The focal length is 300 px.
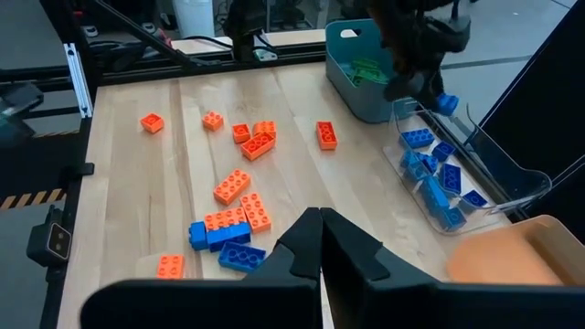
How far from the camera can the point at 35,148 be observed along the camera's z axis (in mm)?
576

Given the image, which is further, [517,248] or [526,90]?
[526,90]

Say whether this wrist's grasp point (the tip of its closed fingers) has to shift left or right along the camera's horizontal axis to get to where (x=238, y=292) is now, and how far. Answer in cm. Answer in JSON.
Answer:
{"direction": "left", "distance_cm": 1.7}

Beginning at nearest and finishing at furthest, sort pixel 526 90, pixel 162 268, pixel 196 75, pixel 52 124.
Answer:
pixel 162 268, pixel 52 124, pixel 196 75, pixel 526 90

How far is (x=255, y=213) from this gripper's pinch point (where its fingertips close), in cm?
38.5

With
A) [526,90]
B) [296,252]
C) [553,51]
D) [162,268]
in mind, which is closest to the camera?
[296,252]

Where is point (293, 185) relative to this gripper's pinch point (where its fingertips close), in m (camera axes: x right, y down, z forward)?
(-0.012, 0.017, 0.439)

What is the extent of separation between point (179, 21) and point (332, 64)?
1.838 m

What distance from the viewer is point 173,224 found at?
1.575ft

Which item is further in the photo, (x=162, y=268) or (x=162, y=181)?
(x=162, y=181)

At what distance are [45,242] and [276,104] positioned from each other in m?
0.486

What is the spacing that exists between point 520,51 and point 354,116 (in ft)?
9.891

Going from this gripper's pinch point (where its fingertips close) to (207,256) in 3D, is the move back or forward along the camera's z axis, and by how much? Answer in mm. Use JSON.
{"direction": "forward", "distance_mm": 341}

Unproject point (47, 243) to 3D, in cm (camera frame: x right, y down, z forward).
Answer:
(-32.8, 10.4, 39.2)

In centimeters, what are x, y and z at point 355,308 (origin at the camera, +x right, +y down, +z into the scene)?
(1.4, 3.2, 6.6)

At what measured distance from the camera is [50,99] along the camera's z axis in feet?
2.221

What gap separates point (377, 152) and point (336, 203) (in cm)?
16.3

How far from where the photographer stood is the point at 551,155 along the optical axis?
52.49 inches

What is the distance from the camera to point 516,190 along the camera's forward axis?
514 mm

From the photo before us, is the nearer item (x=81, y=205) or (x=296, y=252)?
(x=296, y=252)

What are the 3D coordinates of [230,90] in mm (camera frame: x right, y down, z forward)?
(-153, -180, 717)

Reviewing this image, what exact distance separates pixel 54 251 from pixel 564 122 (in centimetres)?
175.4

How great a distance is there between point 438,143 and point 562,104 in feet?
3.552

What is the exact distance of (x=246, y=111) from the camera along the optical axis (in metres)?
0.670

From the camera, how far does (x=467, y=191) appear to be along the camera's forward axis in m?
0.562

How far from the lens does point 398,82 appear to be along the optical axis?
442 mm

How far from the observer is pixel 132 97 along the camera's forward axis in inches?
26.59
